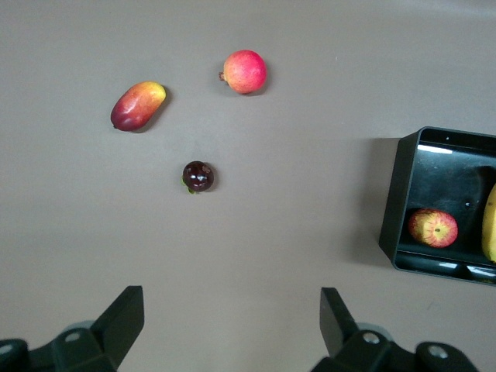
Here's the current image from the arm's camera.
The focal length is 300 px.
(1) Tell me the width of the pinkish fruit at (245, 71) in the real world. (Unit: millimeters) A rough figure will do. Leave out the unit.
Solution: 79
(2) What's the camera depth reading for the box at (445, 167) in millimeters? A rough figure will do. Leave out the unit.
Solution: 574
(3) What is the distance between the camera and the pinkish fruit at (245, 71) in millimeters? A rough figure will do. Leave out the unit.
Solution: 526
